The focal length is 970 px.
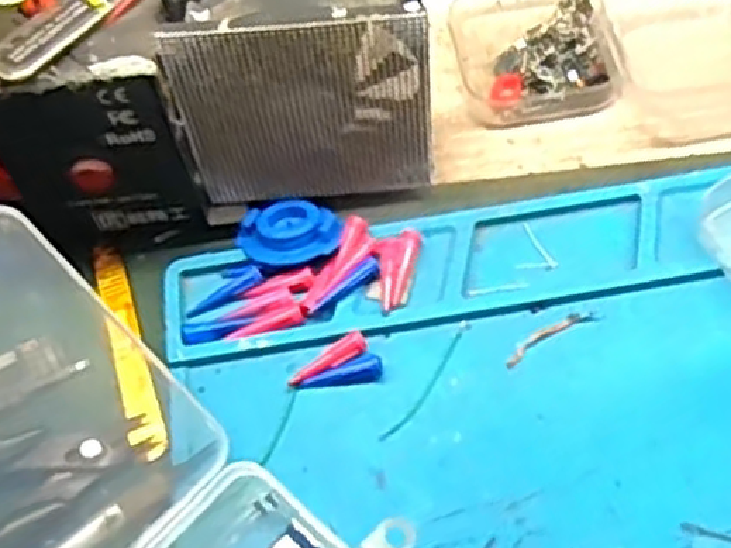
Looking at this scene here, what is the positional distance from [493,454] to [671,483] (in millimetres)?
53

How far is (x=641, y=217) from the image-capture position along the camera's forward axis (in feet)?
1.08

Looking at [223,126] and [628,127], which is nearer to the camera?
[223,126]

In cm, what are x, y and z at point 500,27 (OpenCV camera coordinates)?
(5.5, -10.0, 38.9)

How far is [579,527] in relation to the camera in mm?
279

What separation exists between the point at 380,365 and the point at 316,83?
0.09 meters

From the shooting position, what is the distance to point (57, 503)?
296mm

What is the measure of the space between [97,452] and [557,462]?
141 millimetres

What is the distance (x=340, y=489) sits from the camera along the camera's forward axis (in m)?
0.29

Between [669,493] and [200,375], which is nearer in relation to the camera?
[669,493]

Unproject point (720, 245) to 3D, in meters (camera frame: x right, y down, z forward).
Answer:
(0.119, -0.009, 0.317)

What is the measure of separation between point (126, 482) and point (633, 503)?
152 mm

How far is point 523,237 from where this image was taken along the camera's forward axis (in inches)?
13.04

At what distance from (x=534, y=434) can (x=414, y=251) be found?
75mm

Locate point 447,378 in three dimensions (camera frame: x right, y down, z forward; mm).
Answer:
(26, 33, 307)

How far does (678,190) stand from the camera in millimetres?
331

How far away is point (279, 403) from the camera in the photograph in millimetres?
308

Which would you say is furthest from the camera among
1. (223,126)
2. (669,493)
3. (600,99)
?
(600,99)

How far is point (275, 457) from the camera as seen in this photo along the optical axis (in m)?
0.30

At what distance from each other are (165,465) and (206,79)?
0.12 m

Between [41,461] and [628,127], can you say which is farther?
[628,127]

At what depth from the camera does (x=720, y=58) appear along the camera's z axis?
1.167 ft

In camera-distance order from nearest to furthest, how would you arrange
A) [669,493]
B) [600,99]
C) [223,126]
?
[669,493] < [223,126] < [600,99]
